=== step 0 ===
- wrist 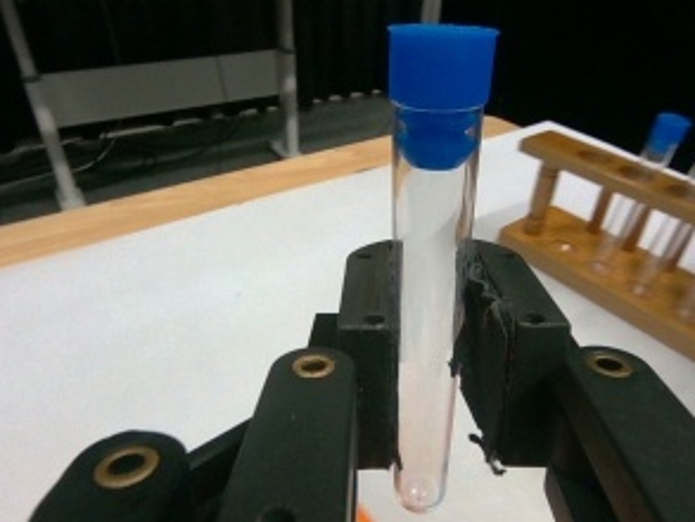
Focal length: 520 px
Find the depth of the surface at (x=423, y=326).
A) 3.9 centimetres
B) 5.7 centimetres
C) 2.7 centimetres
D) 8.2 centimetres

D

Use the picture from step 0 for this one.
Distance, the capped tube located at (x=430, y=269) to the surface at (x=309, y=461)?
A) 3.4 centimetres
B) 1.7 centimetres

A

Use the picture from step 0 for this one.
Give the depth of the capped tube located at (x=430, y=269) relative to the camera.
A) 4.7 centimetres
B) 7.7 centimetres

B

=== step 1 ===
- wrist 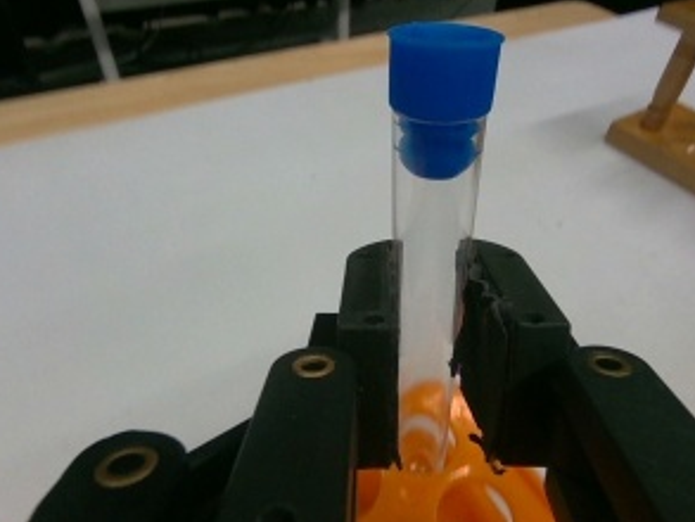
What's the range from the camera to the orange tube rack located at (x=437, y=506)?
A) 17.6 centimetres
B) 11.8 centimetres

B

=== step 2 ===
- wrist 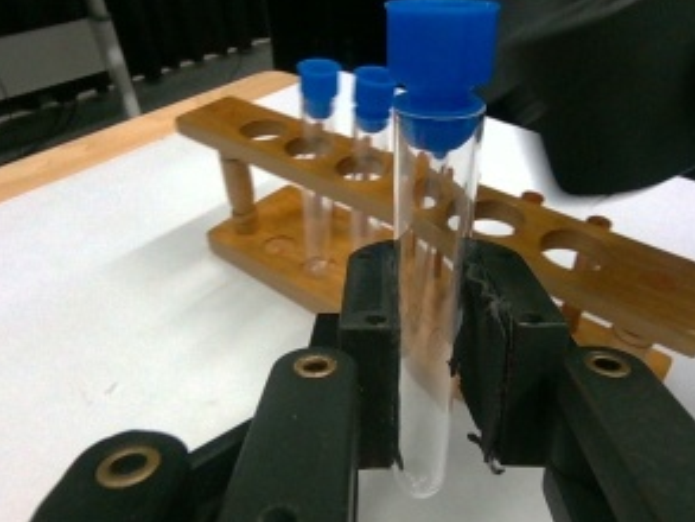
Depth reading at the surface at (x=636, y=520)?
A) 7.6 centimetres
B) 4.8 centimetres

B

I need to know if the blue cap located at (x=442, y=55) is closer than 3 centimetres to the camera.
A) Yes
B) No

B

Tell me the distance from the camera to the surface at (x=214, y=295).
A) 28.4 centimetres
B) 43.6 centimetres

A

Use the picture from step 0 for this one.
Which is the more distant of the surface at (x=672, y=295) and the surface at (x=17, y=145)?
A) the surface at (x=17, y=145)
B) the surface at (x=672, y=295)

A

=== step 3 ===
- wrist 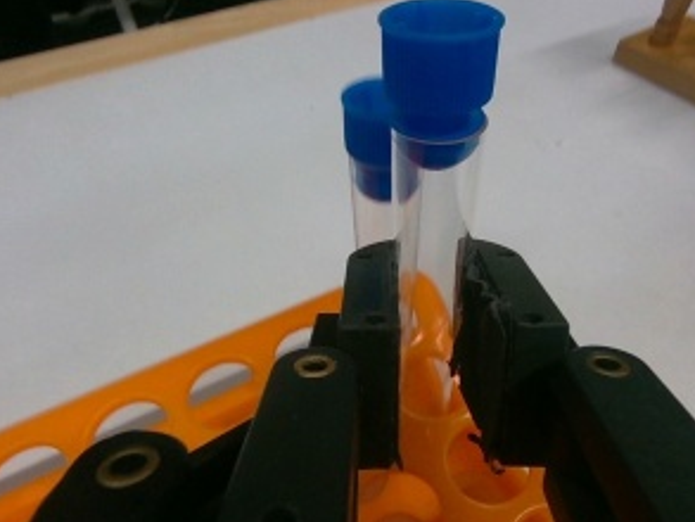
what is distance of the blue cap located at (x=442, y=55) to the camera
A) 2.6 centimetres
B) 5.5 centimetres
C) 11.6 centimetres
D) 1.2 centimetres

B

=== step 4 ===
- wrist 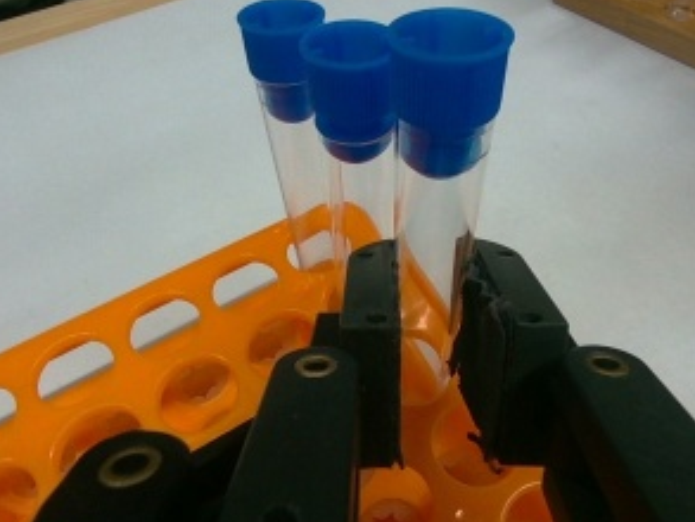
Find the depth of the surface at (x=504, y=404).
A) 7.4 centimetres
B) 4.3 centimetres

A

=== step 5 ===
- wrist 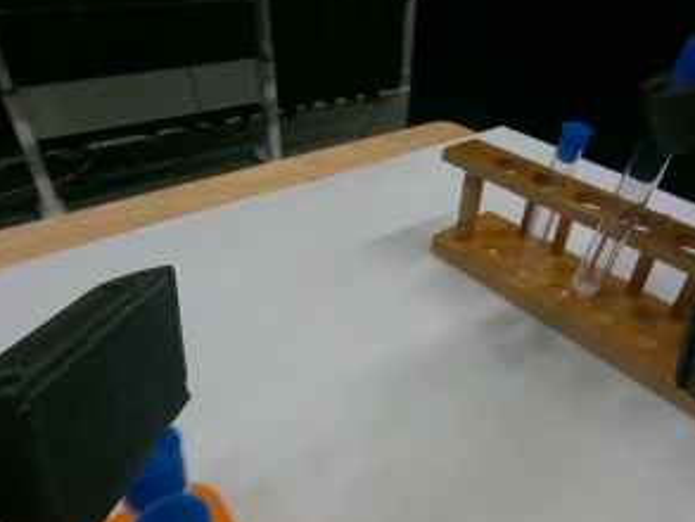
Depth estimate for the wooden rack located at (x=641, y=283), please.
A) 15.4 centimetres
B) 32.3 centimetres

B

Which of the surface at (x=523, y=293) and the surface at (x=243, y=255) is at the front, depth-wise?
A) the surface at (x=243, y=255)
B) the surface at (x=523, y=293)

B

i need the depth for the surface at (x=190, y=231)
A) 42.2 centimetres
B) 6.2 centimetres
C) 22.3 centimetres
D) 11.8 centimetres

A

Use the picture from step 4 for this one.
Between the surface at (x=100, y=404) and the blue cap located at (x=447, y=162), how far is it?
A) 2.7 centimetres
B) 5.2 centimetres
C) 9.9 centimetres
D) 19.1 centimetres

C

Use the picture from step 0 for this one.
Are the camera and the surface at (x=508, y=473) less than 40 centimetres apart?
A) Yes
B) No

A

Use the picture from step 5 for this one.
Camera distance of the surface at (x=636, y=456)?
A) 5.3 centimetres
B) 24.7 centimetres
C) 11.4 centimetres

B

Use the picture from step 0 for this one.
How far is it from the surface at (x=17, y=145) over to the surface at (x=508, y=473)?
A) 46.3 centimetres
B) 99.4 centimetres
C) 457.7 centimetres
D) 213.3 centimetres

D

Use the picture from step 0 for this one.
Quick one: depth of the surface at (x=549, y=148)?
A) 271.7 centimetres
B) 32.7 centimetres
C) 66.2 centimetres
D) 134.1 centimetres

B

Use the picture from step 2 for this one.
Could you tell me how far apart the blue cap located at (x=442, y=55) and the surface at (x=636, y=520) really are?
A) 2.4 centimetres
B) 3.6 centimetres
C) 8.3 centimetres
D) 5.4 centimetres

D

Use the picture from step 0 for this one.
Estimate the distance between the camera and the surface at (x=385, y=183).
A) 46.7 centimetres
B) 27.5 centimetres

A

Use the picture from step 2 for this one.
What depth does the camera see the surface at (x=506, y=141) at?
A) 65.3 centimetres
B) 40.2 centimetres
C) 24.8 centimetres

B

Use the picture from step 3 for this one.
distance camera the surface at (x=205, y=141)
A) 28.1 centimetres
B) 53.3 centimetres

A

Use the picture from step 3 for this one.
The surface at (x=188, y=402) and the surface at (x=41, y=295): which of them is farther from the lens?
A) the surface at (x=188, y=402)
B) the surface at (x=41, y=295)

B

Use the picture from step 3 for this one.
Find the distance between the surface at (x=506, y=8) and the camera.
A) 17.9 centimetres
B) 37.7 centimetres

B

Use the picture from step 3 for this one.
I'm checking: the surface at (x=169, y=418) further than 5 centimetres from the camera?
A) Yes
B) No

A

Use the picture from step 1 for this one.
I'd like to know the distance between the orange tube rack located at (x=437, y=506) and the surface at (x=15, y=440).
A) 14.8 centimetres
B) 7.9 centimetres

A

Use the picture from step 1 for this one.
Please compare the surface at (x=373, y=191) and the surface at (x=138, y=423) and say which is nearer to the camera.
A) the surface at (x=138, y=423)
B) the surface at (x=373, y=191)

A

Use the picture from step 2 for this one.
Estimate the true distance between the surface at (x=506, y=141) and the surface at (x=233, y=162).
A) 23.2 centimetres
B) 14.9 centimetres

A

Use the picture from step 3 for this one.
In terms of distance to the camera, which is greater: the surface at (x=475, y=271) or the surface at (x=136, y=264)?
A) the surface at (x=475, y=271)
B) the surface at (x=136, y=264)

B

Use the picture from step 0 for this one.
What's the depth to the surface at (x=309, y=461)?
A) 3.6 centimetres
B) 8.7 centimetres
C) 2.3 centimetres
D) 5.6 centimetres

D

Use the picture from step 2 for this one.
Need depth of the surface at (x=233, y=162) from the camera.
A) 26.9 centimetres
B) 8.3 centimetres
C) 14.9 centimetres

A

